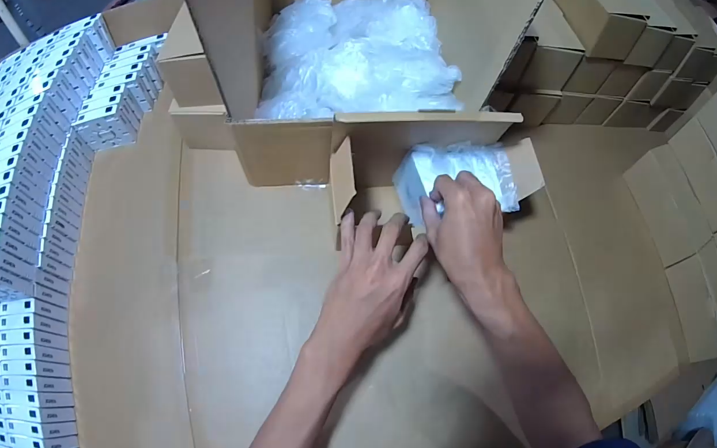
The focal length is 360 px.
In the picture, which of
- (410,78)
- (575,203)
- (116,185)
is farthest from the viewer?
(575,203)

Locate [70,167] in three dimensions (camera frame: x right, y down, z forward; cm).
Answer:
(-46.6, -8.9, 43.1)

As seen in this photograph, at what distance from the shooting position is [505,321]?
1.022ft

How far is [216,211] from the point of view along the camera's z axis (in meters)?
0.486

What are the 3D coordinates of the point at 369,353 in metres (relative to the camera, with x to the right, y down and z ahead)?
(0.015, 0.164, 0.429)

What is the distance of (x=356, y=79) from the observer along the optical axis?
16.58 inches

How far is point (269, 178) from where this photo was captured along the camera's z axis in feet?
1.586

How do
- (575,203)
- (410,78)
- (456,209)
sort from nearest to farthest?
(456,209) < (410,78) < (575,203)

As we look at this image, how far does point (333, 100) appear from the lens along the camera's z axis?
0.440m

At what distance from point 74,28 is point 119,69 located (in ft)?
0.411

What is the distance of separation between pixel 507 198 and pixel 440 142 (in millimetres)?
112

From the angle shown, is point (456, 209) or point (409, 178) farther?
point (409, 178)

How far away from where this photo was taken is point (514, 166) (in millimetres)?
415

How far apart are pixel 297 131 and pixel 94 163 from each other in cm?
42.0

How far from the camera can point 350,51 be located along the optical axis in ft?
1.445

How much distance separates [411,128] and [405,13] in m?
0.281

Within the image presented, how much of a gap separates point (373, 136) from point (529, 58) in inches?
10.74

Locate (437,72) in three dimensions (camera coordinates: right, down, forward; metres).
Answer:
(0.109, -0.206, 0.447)

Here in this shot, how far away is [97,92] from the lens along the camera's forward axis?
1.468 ft

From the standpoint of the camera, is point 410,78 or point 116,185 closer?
point 410,78

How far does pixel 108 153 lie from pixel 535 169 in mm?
681

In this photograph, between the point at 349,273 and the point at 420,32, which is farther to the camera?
the point at 420,32

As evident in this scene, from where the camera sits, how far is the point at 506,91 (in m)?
0.510
